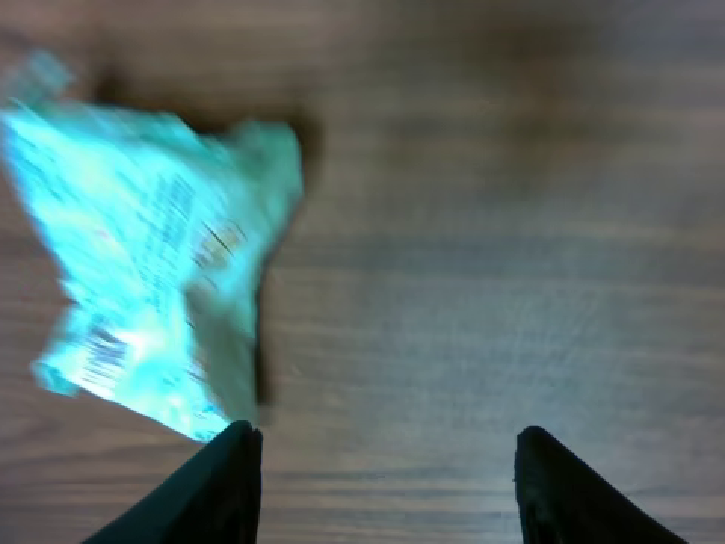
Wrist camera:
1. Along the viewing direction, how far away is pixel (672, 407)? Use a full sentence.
Looking through the camera, pixel (672, 407) is about 14.2 centimetres away.
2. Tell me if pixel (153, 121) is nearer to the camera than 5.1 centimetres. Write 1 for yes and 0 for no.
0
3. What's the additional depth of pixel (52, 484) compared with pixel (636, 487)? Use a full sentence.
The distance from the camera to pixel (52, 484) minus the distance to pixel (636, 487) comes out to 9.4 centimetres.
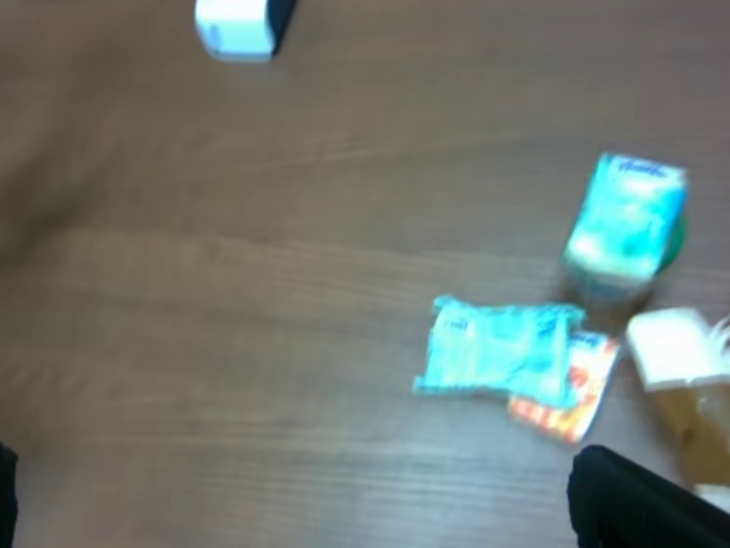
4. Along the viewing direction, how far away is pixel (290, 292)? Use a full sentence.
Looking through the camera, pixel (290, 292) is about 51.4 centimetres away.
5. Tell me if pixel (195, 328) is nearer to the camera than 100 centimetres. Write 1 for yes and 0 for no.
1
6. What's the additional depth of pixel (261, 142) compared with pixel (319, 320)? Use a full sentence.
The distance from the camera to pixel (261, 142) minus the distance to pixel (319, 320) comes out to 8.6 centimetres.
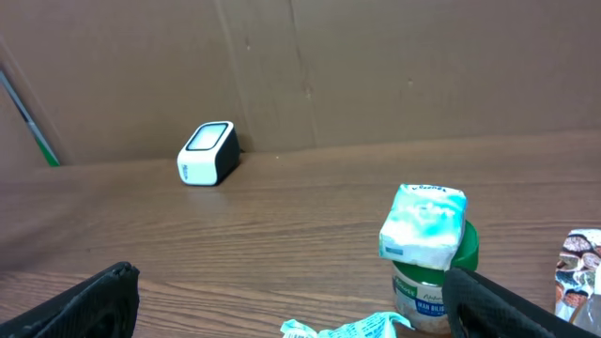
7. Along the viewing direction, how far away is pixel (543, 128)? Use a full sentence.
Looking through the camera, pixel (543, 128) is about 51.4 centimetres away.
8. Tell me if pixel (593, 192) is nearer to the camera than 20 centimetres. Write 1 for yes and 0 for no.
0
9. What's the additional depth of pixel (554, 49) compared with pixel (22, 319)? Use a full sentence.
The distance from the camera to pixel (554, 49) minus the distance to pixel (22, 319) comes out to 39.9 centimetres.
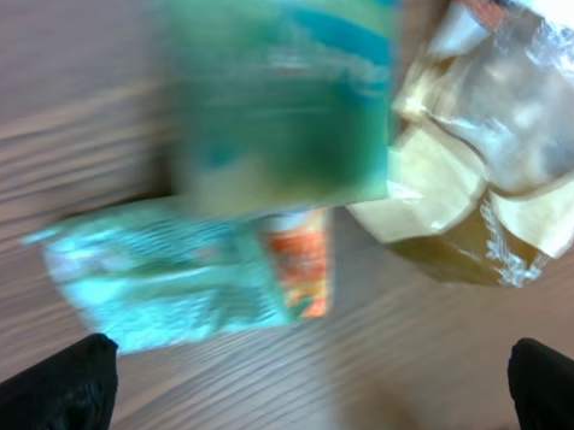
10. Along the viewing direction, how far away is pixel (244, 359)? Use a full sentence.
Looking through the camera, pixel (244, 359) is about 24.7 centimetres away.
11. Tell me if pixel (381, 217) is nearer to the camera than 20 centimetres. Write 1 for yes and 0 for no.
1
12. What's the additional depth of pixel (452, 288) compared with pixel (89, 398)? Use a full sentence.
The distance from the camera to pixel (452, 288) minus the distance to pixel (89, 398) comes out to 17.4 centimetres.
